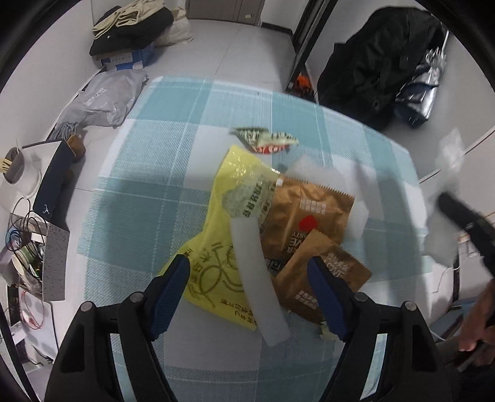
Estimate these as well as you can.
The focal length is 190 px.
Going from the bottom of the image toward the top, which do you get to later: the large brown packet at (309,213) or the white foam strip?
The large brown packet
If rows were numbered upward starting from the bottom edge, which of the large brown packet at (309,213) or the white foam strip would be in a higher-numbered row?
The large brown packet
